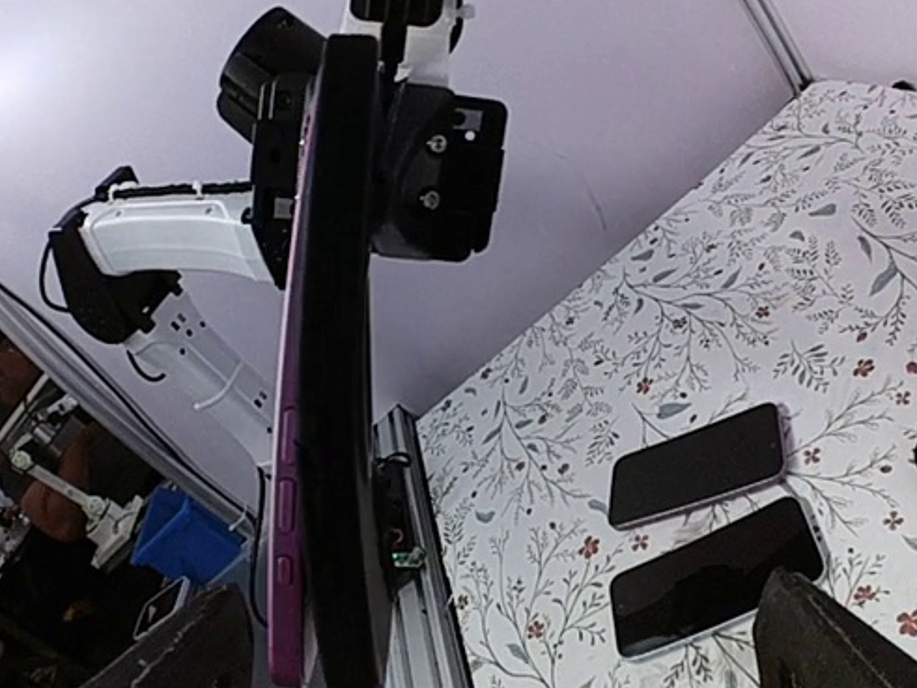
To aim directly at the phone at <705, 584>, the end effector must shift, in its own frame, down.
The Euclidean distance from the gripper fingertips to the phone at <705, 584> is 33.4 cm.
